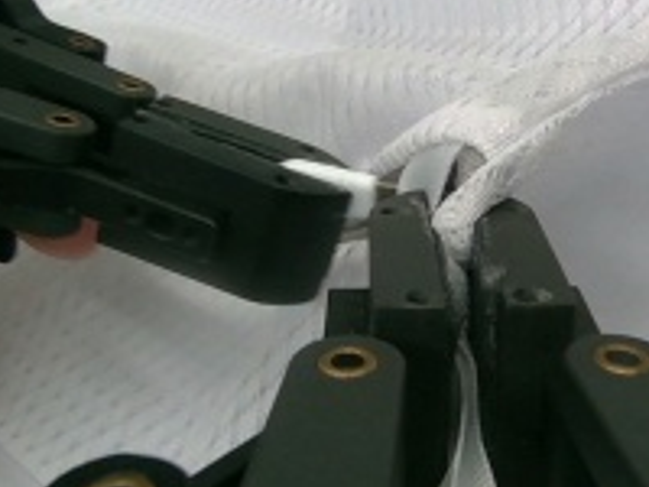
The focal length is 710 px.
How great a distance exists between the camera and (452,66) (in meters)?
0.201

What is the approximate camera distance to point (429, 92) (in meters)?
0.196

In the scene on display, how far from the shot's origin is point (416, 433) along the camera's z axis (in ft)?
0.263

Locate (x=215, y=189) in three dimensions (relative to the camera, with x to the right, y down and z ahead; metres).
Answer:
(-0.017, -0.009, 0.118)

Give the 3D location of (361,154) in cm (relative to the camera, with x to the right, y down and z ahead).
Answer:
(1.1, -2.6, 20.3)

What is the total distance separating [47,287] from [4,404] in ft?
0.120

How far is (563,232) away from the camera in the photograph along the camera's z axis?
0.161m

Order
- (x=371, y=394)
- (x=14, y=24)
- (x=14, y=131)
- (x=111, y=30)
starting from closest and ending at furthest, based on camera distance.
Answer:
(x=371, y=394), (x=14, y=131), (x=14, y=24), (x=111, y=30)

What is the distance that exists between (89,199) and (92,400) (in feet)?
0.285

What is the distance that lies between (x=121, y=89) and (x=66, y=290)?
10.1 centimetres

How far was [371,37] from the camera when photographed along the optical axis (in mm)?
237

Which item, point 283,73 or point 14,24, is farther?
point 283,73

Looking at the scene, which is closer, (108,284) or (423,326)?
(423,326)

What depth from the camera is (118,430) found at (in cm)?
18.0

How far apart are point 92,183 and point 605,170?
0.382 ft

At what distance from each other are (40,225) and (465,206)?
73 mm

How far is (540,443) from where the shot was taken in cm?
7.8

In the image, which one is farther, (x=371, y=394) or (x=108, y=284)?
(x=108, y=284)

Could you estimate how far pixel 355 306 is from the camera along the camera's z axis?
0.310 feet

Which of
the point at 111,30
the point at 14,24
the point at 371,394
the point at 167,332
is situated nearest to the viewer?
the point at 371,394

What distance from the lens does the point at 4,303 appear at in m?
0.224

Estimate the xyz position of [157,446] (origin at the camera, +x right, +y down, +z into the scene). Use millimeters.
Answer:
(-39, 48, 172)

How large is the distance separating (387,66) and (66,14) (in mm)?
196
